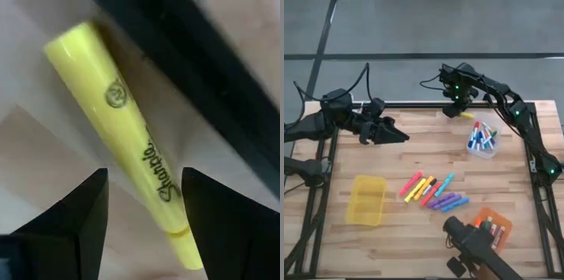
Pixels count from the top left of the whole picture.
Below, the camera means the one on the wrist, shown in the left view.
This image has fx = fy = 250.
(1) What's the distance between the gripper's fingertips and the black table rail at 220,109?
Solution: 4.2 cm.
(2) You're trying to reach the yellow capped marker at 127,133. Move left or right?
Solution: Left.
